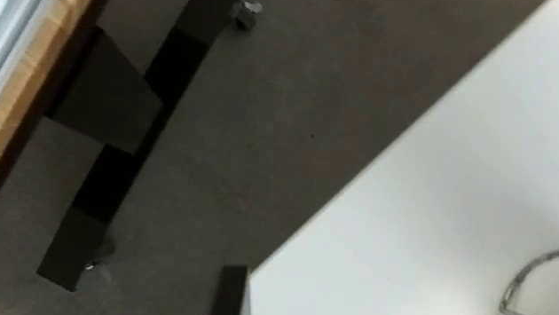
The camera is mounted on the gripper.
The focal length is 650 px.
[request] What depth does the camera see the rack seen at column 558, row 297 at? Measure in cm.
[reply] About 43.9 cm from the camera.
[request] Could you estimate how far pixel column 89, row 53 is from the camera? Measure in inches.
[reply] It's about 25.3 in away.
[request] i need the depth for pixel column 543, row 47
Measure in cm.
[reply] Approximately 52.2 cm.
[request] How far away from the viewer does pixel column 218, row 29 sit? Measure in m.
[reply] Close to 1.176 m.
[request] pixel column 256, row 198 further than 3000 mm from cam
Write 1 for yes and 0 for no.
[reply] 0
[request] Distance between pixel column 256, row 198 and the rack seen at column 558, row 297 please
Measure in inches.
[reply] Close to 34.5 in.
